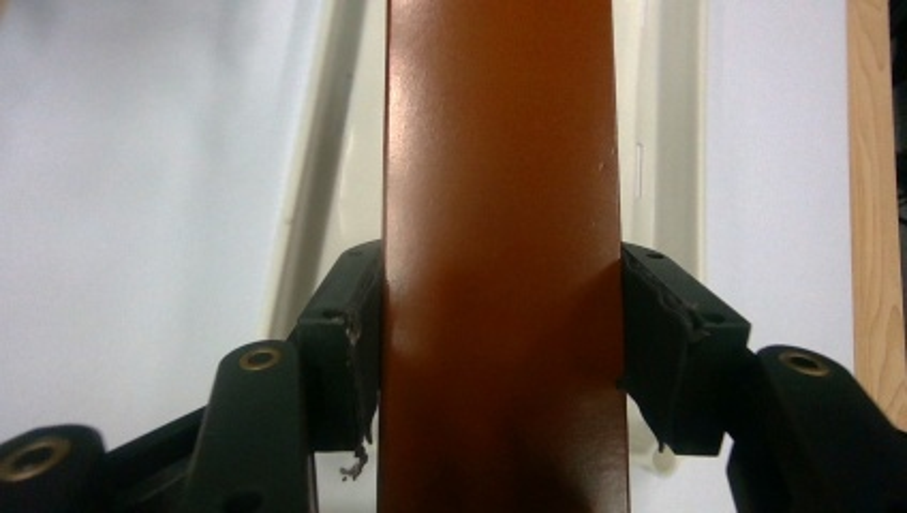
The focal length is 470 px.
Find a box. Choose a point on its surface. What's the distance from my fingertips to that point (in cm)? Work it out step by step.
Where the fingertips would meet: pixel (489, 291), depth: about 11.2 cm
Box: pixel (503, 266), depth: about 8.2 cm
Forward = object depth - fingertip depth = 8.2 - 11.2 = -3.0 cm
Right of the fingertips: about 0.0 cm
Down from the fingertips: about -0.7 cm
Straight-line distance = sqrt(forward^2 + right^2 + down^2) = sqrt((-3.0)^2 + 0.0^2 + (-0.7)^2) = 3.1 cm
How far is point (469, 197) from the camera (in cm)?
8.3
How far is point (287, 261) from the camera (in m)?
0.195
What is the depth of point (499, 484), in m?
0.078
